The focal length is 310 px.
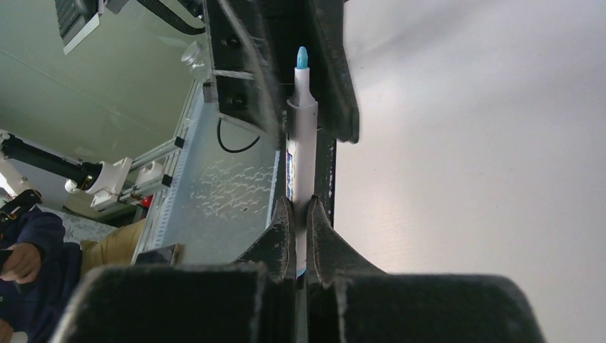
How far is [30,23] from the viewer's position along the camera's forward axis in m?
1.25

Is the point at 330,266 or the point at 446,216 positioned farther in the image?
the point at 446,216

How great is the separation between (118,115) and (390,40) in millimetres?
1718

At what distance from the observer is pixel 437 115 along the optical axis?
0.42 metres

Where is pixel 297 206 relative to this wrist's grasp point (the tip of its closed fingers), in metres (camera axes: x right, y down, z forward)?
(-0.002, -0.002, -0.018)

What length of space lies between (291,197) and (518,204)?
0.29 metres

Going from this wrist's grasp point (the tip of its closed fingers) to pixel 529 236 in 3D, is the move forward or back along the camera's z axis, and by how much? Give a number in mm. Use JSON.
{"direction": "forward", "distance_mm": 150}

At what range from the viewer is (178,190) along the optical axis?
769 mm

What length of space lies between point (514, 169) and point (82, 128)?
2.12 m

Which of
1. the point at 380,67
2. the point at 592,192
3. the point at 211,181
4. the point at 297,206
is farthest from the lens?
the point at 211,181

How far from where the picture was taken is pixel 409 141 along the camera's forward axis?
16.98 inches

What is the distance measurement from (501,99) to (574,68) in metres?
0.07

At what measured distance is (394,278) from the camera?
3.4cm

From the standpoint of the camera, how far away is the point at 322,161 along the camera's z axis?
20.24 inches

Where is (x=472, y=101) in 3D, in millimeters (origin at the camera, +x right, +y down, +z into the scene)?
(217, -91, 400)

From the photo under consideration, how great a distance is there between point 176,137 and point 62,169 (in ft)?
1.17

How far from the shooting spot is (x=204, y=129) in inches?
32.94

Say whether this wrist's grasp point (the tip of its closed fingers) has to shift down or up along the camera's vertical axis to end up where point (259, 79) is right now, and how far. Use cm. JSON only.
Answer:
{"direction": "up", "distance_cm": 5.2}

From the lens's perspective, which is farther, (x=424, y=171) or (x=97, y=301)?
(x=424, y=171)

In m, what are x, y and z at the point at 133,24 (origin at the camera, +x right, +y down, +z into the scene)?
(-0.791, -0.678, 1.406)

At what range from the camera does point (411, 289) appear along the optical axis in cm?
3.3

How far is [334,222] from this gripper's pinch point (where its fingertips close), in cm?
30.8

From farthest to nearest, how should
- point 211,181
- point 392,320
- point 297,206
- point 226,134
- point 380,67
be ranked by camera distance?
1. point 226,134
2. point 211,181
3. point 380,67
4. point 297,206
5. point 392,320

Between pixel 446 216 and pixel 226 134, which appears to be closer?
pixel 446 216

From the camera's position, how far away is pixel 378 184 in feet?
1.42

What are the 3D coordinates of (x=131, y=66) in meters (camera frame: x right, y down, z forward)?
(-0.885, -0.532, 1.549)

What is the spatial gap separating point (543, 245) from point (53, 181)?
7.234ft
